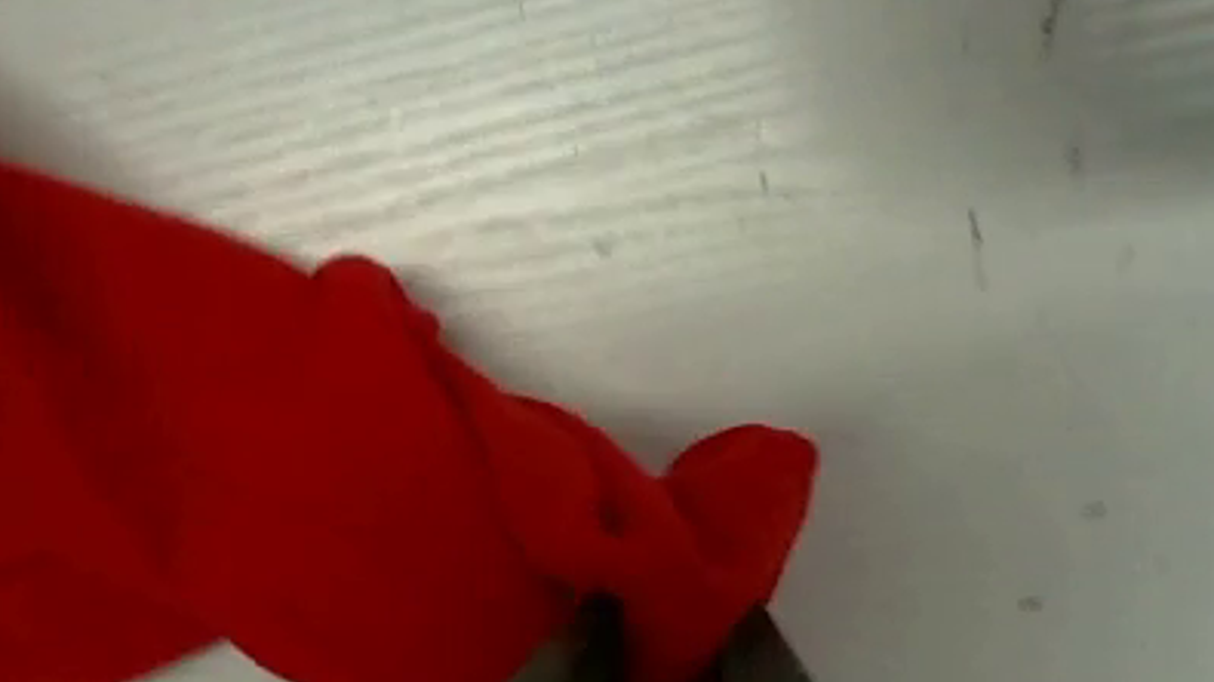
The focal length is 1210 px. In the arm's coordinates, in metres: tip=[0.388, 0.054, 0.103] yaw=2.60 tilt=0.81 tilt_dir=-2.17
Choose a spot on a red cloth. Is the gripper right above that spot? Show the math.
Red cloth: at (69, 437)
Spot straight below the gripper: (672, 628)
Offset right in the picture ~ -0.099 m
Offset up in the picture ~ 0.022 m
Picture right, in the arm's axes = (cos(yaw), sin(yaw)) = (cos(2.60), sin(2.60)) = (-0.857, 0.516)
Picture up, in the arm's axes = (-sin(yaw), cos(yaw)) = (-0.516, -0.857)
Move = offset right * picture right + offset up * picture up = -0.099 * (-0.857, 0.516) + 0.022 * (-0.516, -0.857) = (0.073, -0.070) m
New position = tip + move = (0.388, 0.054) + (0.073, -0.070) = (0.461, -0.016) m
Distance to move = sqrt(0.073**2 + (-0.070)**2) = 0.101 m
Lined up (within 0.02 m)? 0.101 >= 0.02, so no
